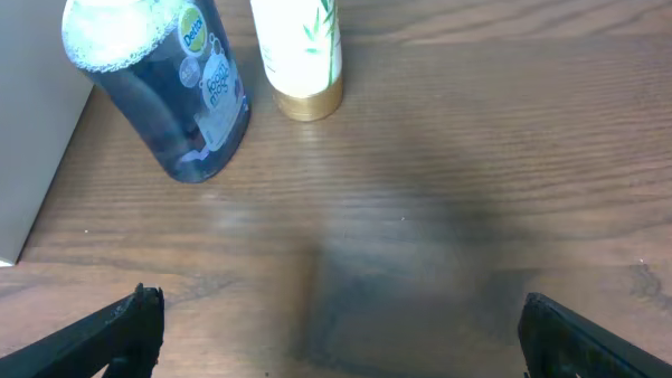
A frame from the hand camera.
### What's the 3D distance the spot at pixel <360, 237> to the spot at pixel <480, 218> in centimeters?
Around 6.8 centimetres, point to point.

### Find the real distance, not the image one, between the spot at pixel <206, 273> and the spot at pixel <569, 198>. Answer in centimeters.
Somewhere around 20.6 centimetres.

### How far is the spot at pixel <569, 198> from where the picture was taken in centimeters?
Roughly 20.4 centimetres.

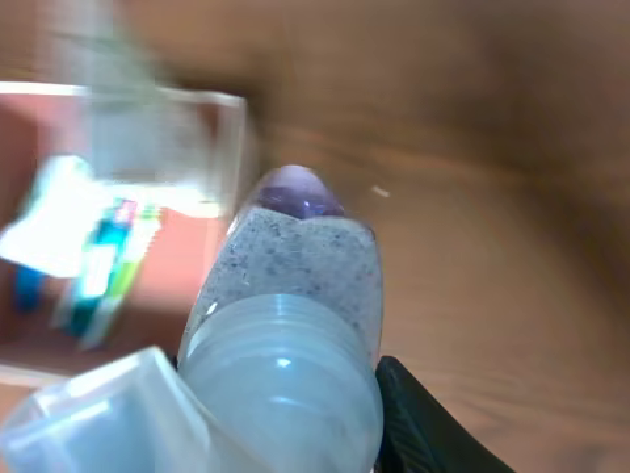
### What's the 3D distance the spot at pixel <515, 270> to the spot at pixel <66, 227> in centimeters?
Around 34.8 centimetres, point to point.

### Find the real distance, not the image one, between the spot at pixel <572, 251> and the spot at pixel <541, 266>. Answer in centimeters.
Somewhere around 2.6 centimetres.

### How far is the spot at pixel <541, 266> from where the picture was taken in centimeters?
Roughly 34.0 centimetres.

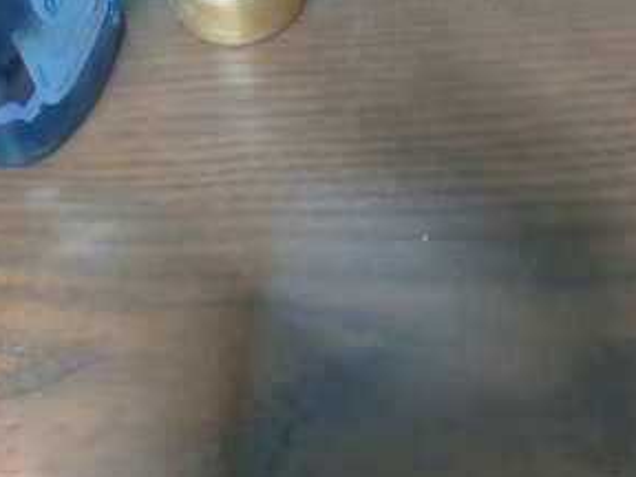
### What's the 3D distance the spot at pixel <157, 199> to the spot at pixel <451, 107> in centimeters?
Around 9.5 centimetres, point to point.

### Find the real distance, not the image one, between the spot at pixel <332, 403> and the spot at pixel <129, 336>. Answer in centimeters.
Somewhere around 5.7 centimetres.

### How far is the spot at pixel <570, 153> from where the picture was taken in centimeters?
Roughly 21.6 centimetres.

